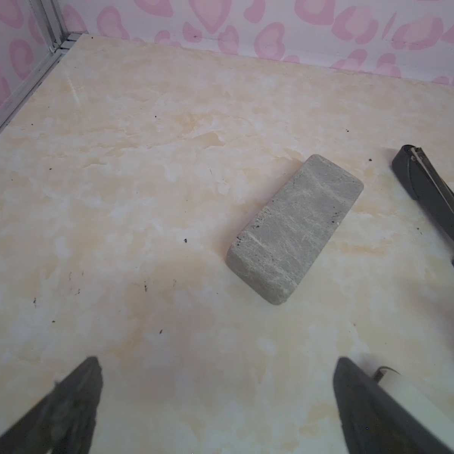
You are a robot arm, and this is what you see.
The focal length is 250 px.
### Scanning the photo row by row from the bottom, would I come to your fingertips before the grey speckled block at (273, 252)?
Yes

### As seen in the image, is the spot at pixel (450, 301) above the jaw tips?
Yes

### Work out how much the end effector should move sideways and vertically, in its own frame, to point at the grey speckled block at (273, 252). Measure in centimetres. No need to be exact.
Right by 5 cm, then down by 3 cm

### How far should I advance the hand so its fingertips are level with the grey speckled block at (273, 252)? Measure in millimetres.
Around 127 mm

